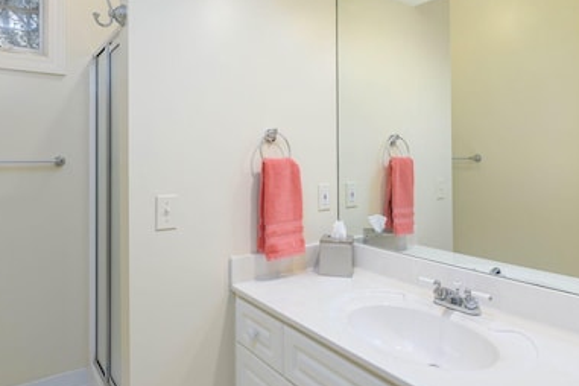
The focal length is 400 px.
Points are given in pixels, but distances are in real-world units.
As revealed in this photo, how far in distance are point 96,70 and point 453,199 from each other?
199cm

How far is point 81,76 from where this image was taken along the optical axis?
2.37m

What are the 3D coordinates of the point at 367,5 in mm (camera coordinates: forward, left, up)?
(1760, -363, 872)

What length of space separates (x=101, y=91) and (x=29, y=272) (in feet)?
3.45

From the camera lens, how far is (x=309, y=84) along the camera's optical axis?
5.59ft

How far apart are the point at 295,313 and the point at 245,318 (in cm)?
31

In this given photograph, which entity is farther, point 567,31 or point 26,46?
point 26,46

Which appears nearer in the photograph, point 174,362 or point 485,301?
point 485,301

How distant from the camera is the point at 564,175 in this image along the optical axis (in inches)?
46.6

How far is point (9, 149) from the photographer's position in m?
2.26

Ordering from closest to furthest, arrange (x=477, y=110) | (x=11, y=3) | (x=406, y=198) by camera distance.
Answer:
(x=477, y=110)
(x=406, y=198)
(x=11, y=3)

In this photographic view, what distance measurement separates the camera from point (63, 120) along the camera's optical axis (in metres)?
2.36

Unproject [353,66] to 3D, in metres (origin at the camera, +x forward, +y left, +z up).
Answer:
(1.78, -0.30, 0.59)

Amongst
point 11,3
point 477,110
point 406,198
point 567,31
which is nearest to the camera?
point 567,31

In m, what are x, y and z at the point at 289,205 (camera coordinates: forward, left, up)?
(1.61, -0.01, -0.05)

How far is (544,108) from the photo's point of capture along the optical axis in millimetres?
1223

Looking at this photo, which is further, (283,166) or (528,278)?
(283,166)

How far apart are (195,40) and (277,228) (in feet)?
2.50

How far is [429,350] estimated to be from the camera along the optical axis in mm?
1255

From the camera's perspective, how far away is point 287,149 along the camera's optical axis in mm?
1675

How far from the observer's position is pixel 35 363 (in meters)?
2.41

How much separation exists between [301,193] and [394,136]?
19.2 inches

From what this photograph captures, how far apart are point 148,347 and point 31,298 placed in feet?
4.21
